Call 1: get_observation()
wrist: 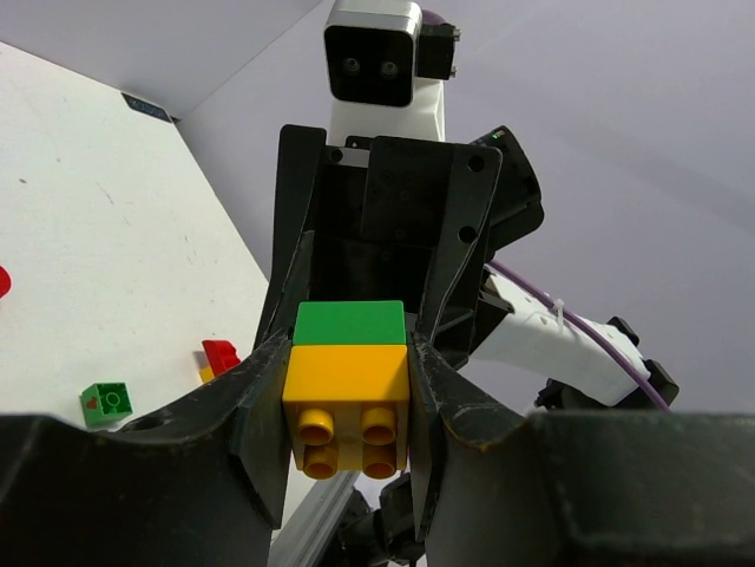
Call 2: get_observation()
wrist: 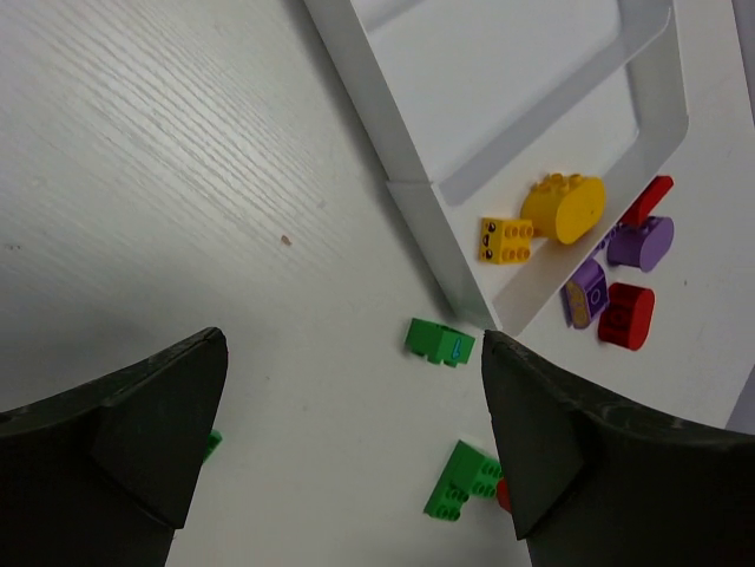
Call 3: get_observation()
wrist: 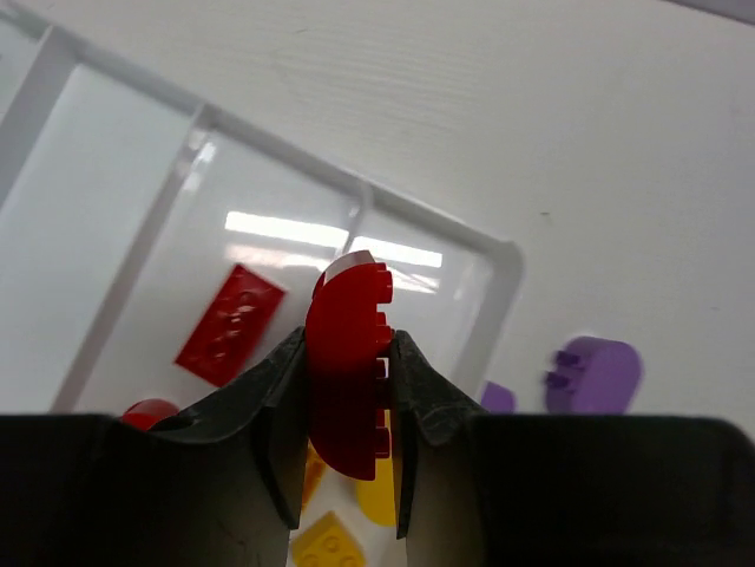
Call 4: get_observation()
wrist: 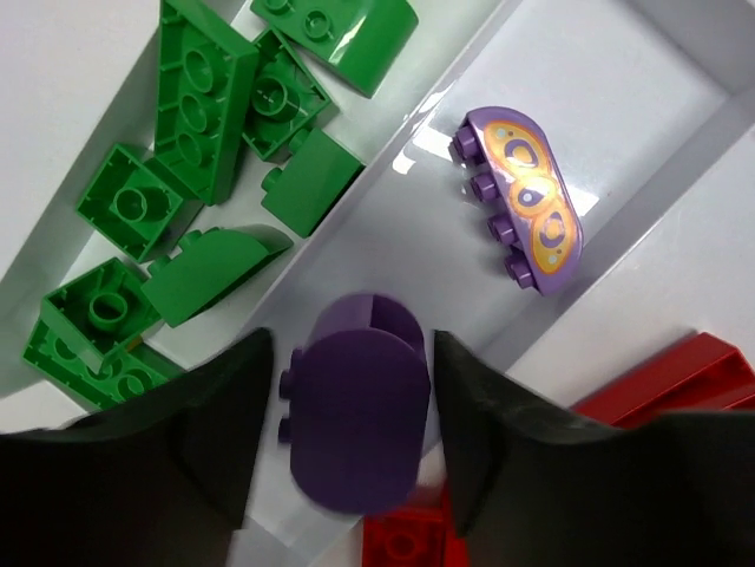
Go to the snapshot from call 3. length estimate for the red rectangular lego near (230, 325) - 6 centimetres.
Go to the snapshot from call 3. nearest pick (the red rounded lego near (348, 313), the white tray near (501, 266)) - The red rounded lego.
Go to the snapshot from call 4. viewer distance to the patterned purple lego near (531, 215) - 15 centimetres.
